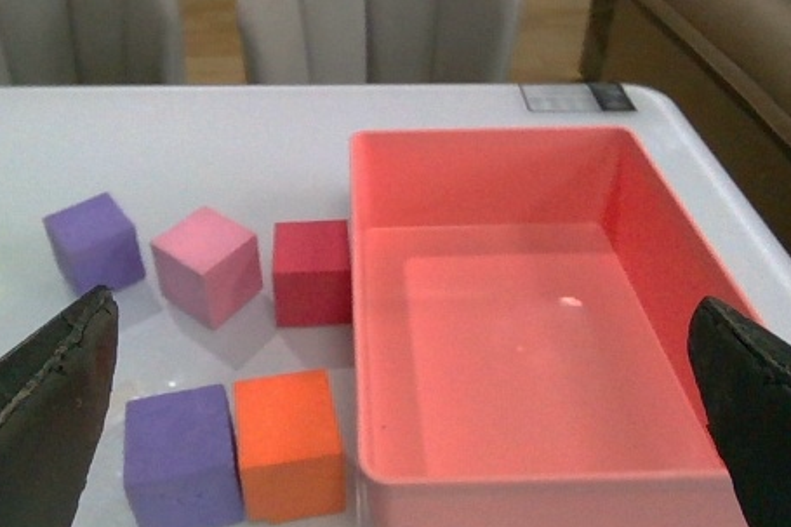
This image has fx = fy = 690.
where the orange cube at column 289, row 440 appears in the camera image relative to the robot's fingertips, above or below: Below
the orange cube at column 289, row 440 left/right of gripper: Left
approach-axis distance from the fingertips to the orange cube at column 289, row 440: 0.191 m
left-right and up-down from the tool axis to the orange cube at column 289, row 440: 0.042 m to the left, 0.273 m down
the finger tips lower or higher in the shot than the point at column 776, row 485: Higher
